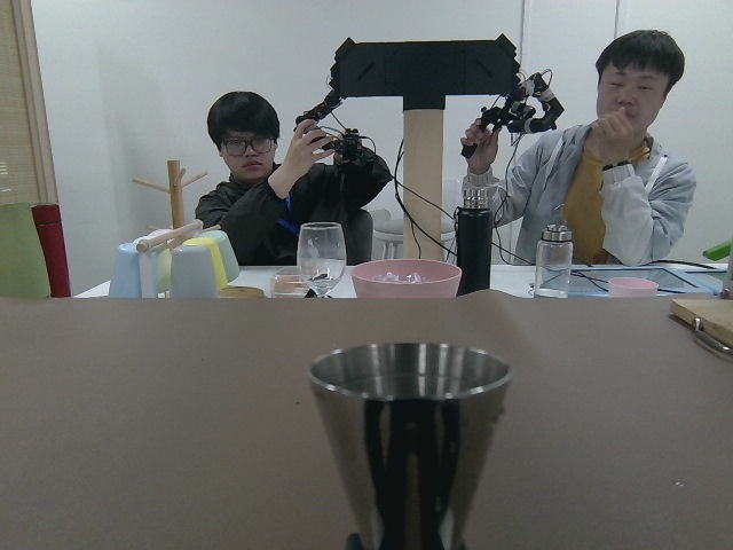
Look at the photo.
1. Could you figure out which of the point at (340, 331) and the point at (475, 203) is farther away? Answer in a sentence.
Of the point at (340, 331) and the point at (475, 203), the one with the larger depth is the point at (475, 203).
2. What's the depth of the point at (674, 24) in this frame (centimeters)? Answer in a sentence.
Along the camera's viewing axis, the point at (674, 24) is 239.7 centimeters out.
3. So how far away from us is the point at (214, 69) in this picture (centimeters)? Answer in a sentence.
Looking through the camera, the point at (214, 69) is about 247.8 centimeters away.
4. The point at (522, 403) and the point at (545, 84): which of them is farther from the lens? Answer in a sentence.
Seen from the camera, of the point at (522, 403) and the point at (545, 84) the further one is the point at (545, 84).
5. Let me know the depth of the point at (246, 405). Answer in centimeters. Answer in a sentence.
The point at (246, 405) appears at a camera distance of 44.4 centimeters.
6. Measure the point at (214, 69) to the point at (545, 84), straight line. Answer in centimeters. Answer in a sentence.
Measured point to point, the point at (214, 69) and the point at (545, 84) are 173.1 centimeters apart.
